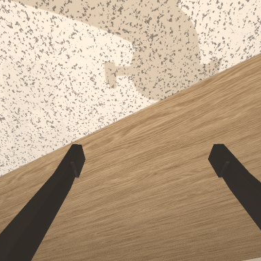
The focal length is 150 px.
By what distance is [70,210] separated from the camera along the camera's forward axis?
1.871m

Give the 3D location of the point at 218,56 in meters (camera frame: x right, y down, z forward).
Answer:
(0.114, -0.096, 0.191)

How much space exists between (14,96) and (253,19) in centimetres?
32.4

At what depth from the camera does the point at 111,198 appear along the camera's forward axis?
1.757 metres

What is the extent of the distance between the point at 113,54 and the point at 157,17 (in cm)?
6.5

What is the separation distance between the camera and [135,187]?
64.94 inches

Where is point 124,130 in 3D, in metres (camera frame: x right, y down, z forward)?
(-0.056, -0.003, 1.244)

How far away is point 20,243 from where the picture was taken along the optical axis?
0.060 m

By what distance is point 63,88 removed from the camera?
209 mm

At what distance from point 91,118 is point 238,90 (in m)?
1.231

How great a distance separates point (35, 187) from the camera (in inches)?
63.72

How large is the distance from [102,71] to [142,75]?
0.055 metres

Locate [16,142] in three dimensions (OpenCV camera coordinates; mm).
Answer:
(-199, 21, 258)

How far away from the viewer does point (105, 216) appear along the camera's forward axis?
1.964 meters

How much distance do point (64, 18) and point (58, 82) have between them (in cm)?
7.6

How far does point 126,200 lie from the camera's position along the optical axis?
1.776 m

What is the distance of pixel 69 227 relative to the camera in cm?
211.1
